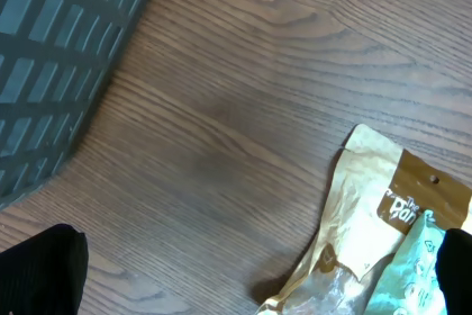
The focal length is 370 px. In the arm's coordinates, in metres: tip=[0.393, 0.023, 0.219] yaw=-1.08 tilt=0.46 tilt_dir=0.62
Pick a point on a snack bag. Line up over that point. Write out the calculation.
Snack bag: at (387, 186)
Where the gripper would land: (271, 157)
Gap right in the image ≈ 0.093 m
Gap up in the image ≈ -0.019 m
Image right, in the arm's axes = (cos(yaw), sin(yaw)) = (cos(-1.08), sin(-1.08)) = (0.471, -0.882)
Image up, in the arm's axes = (-sin(yaw), cos(yaw)) = (0.882, 0.471)
Move = gap right * image right + gap up * image up = 0.093 * (0.471, -0.882) + (-0.019) * (0.882, 0.471) = (0.027, -0.091) m
New position = tip + move = (0.393, 0.023) + (0.027, -0.091) = (0.420, -0.068) m
Length of the move = sqrt(0.027^2 + (-0.091)^2) = 0.095 m
Lined up before the move (within 0.02 m)? 0.095 >= 0.02, so no
